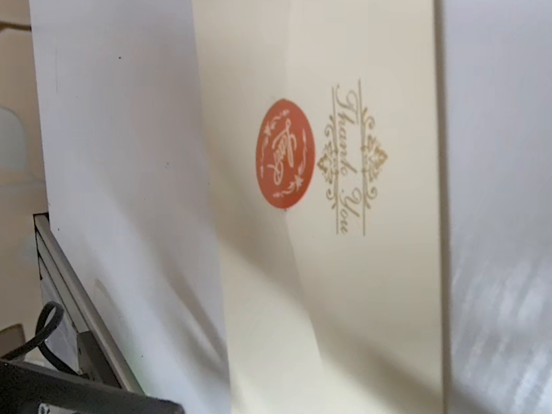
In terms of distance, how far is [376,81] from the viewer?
10.6cm

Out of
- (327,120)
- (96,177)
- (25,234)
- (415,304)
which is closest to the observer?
(415,304)

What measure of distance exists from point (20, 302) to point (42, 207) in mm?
120

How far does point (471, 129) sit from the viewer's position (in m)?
0.09

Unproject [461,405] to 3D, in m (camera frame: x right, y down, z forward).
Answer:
(0.043, 0.042, 0.093)

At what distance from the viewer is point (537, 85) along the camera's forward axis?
0.245 feet

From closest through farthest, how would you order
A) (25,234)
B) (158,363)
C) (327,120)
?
(327,120) < (158,363) < (25,234)

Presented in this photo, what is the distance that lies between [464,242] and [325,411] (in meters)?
0.07

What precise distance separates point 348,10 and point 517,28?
4.5cm

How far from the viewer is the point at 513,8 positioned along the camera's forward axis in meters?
0.08

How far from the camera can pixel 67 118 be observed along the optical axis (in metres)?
0.39

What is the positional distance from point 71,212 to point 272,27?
33.4 centimetres

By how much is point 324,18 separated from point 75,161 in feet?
1.02

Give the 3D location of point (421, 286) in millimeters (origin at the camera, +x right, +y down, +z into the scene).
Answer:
(35, 18, 100)

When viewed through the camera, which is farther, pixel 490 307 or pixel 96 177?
pixel 96 177

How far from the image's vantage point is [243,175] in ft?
0.53

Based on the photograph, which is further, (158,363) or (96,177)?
(96,177)

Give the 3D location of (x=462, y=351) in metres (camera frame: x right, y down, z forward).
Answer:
(0.042, 0.030, 0.092)

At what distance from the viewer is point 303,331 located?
0.14 meters

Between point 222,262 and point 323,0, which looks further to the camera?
point 222,262

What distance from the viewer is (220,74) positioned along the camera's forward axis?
0.17 metres

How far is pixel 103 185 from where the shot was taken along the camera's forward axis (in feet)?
1.05
